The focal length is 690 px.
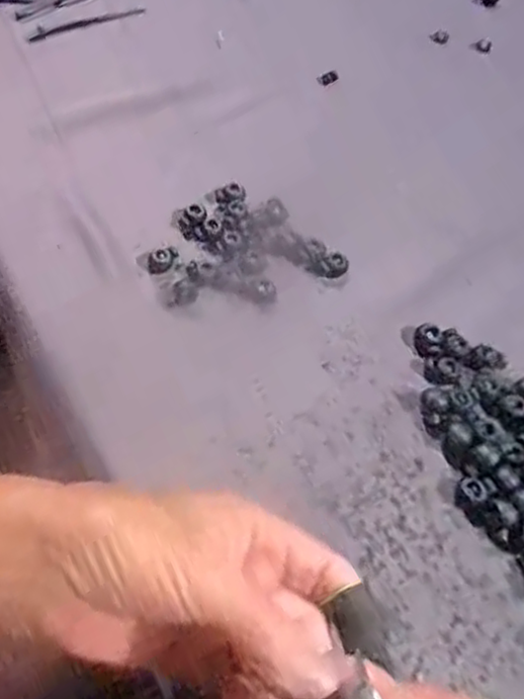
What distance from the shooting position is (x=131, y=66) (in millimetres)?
516

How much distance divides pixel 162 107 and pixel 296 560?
1.171 feet

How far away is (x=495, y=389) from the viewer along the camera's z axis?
1.364 ft

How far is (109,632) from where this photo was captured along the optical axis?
271mm

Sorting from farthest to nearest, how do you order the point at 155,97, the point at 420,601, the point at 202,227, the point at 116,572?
the point at 155,97, the point at 202,227, the point at 420,601, the point at 116,572

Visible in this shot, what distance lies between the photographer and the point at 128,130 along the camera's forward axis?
499mm

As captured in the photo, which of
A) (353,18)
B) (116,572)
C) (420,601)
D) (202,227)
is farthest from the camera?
(353,18)

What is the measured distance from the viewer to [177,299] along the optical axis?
0.417 m

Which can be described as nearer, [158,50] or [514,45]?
[158,50]

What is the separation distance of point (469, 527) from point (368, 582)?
0.061m

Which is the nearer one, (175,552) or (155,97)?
(175,552)

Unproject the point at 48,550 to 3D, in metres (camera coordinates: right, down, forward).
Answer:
(-0.077, 0.071, 0.252)

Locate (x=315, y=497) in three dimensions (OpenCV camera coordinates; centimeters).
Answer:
(2.5, 7.4, 37.7)

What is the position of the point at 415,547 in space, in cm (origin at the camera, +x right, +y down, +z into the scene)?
(7.3, 9.6, 37.4)

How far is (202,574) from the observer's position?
0.837 ft

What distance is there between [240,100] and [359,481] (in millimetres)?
307

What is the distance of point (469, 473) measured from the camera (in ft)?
1.279

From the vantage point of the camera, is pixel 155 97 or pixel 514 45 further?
pixel 514 45

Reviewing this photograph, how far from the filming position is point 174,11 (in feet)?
1.818

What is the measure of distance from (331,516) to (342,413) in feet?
0.190

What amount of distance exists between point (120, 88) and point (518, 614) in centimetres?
41.7

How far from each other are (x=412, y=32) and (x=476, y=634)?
46.0 cm

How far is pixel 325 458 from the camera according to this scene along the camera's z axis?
0.388 metres
